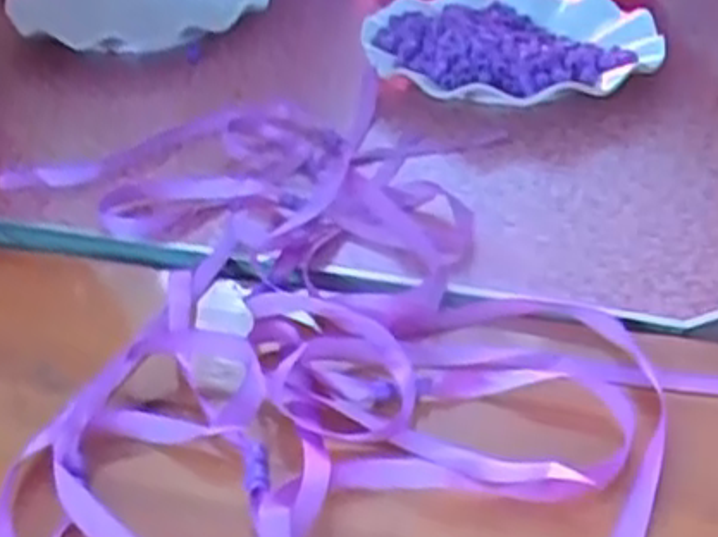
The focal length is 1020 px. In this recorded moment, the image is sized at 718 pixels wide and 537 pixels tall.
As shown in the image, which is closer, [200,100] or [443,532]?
[443,532]

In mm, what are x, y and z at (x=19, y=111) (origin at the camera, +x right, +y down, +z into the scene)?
(-208, -97, 636)

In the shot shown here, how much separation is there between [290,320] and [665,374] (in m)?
0.150

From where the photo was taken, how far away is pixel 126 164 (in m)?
0.567

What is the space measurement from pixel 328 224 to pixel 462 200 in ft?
0.222

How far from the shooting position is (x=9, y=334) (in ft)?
1.451

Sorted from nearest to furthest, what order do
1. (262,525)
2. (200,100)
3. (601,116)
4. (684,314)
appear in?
(262,525), (684,314), (601,116), (200,100)

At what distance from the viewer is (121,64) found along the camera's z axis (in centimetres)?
71.5

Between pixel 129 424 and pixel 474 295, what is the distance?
157 millimetres

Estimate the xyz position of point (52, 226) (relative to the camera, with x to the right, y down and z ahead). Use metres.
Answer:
(-0.154, -0.021, 0.520)

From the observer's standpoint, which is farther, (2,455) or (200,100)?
(200,100)

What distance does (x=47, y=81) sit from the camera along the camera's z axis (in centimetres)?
68.1

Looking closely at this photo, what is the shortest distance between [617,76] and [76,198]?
31.7 cm

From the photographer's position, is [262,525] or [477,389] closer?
[262,525]

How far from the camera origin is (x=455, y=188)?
0.519m

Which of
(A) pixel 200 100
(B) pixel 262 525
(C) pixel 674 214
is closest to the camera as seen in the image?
(B) pixel 262 525

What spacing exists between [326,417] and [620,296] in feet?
0.478

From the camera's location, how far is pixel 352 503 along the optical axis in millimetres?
345

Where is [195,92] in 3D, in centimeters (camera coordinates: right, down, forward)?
(-10.7, -11.6, 67.3)

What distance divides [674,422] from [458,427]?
0.260 feet

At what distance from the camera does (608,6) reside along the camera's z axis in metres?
0.711

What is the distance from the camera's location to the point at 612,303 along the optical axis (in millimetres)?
433

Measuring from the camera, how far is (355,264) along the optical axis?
1.559 feet
